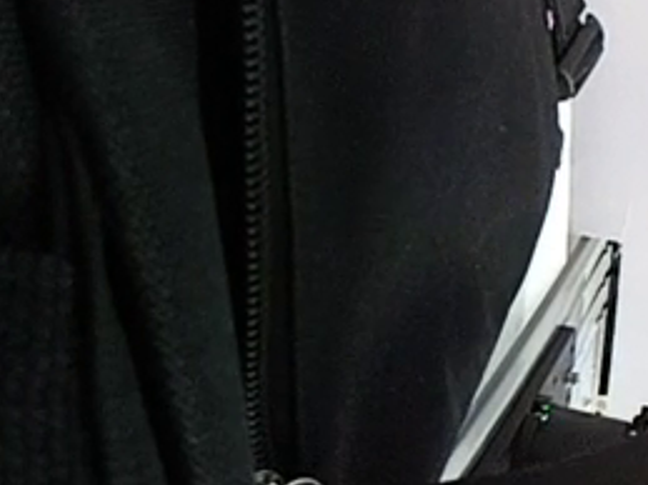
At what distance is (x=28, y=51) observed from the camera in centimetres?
7.7

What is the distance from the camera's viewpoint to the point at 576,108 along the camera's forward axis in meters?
0.576

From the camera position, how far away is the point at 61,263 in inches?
3.14

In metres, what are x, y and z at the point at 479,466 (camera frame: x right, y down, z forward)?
(0.084, 0.117, 0.437)

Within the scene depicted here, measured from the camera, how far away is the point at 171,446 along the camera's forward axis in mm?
84

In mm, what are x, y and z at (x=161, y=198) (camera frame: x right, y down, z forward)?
(-17, -4, 86)

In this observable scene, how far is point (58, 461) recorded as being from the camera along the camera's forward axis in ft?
0.256

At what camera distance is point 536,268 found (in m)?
0.527

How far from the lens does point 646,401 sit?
2.134ft

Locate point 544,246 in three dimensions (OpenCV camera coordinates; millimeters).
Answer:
(142, 2, 540)

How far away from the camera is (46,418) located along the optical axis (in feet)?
0.255

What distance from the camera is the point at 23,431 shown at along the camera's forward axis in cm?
7.6

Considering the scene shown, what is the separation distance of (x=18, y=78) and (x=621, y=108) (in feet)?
1.785

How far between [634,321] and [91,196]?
0.609 meters
